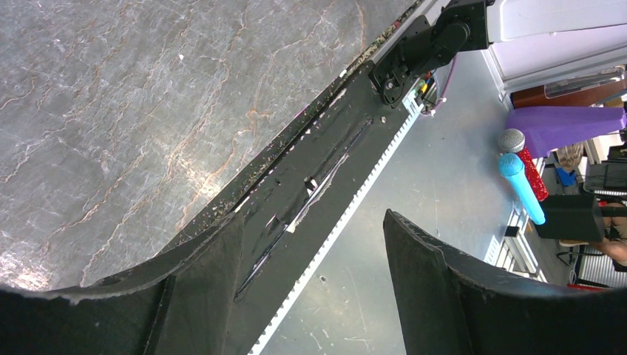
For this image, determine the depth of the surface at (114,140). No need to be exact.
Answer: around 28 cm
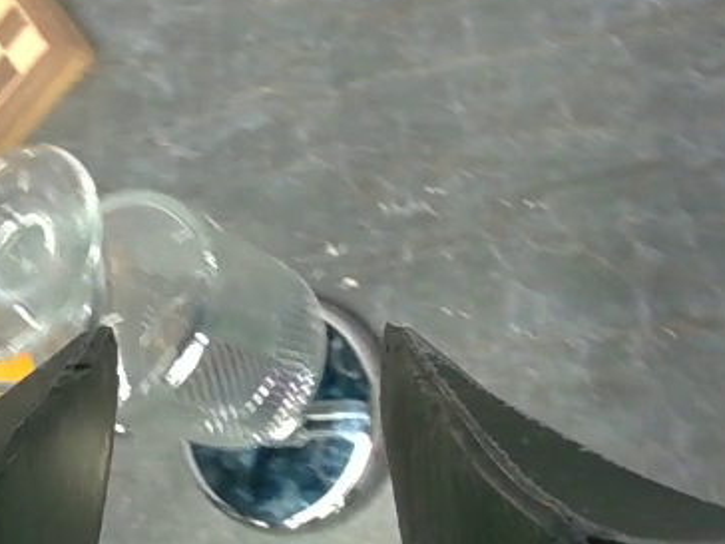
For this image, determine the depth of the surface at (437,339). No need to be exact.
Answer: around 52 cm
